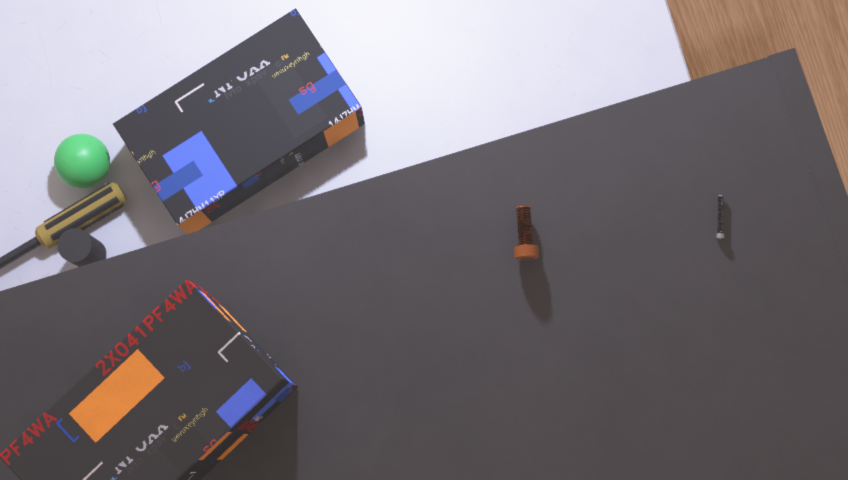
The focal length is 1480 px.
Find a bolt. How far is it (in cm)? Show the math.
Location: (525, 235)
Opposite edges: (526, 206), (526, 259)
Span in pixels = 259 - 206 = 53 px
True span ~ 2.8 cm
Distance from the camera = focal length * true span / span in pixels = 1480 * 2.8 / 53 = 78.2 cm
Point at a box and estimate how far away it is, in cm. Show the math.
Location: (240, 122)
Opposite edges: (149, 181), (332, 63)
Span in pixels = sqrt((332 - 149)**2 + (181 - 63)**2) = 218 px
True span ~ 16.5 cm
Distance from the camera = focal length * true span / span in pixels = 1480 * 16.5 / 218 = 112.0 cm
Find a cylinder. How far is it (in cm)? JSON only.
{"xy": [80, 247], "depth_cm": 111.6}
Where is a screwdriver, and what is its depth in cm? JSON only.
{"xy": [71, 219], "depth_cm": 115.3}
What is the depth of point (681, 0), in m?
2.084
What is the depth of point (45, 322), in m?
0.763
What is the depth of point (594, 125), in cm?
77.7
